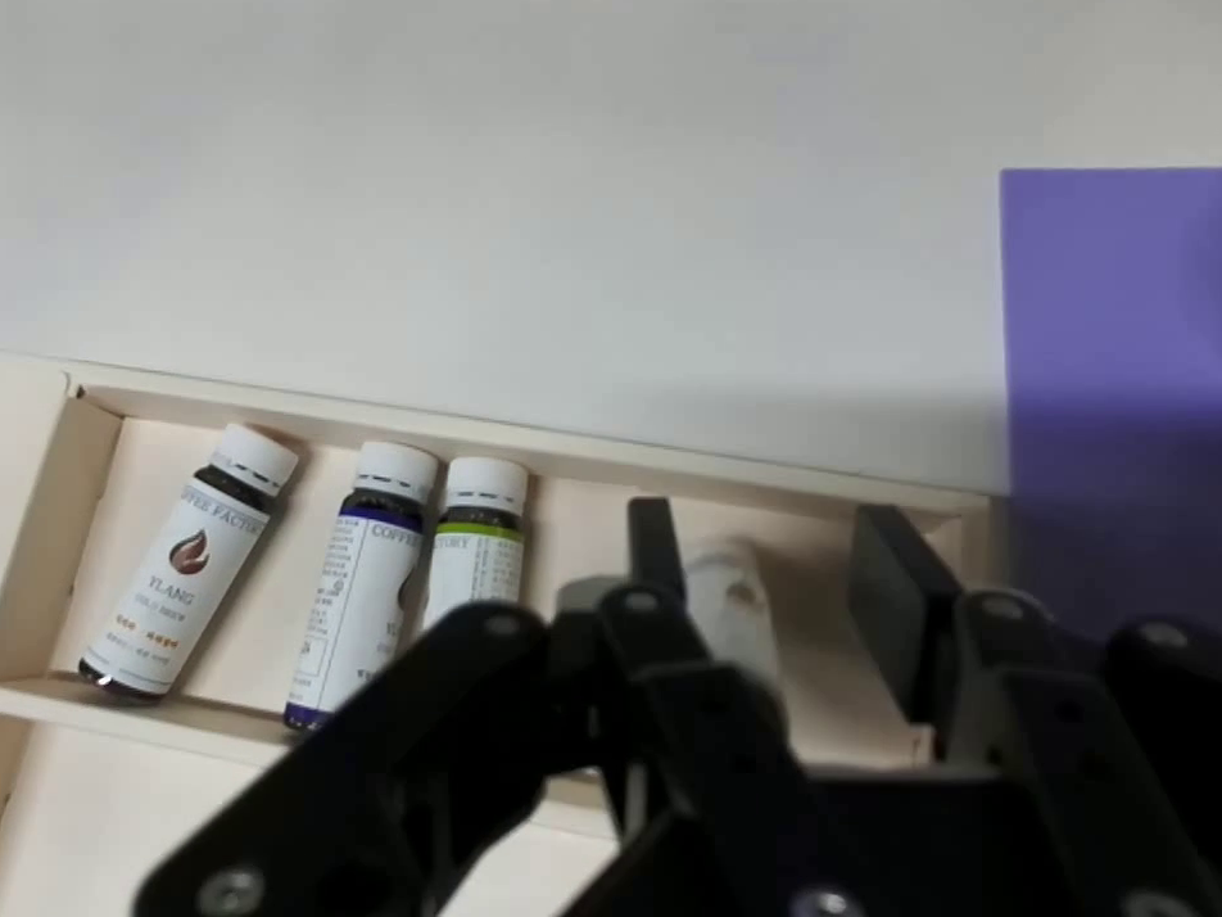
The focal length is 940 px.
Operator: Which way, right or left, is the wrong direction to pan the camera to centre the bottle located at (217, 520)?
1. left 2. right
Robot: 2
Operator: Which side, left or right, should the arm veer to avoid clipping the bottle located at (217, 520)?
1. left 2. right
Robot: 2
Operator: Suppose the picture is shown in a mirror. Does the light wooden tray located at (12, 790) then appear on the left?
1. yes 2. no
Robot: 2
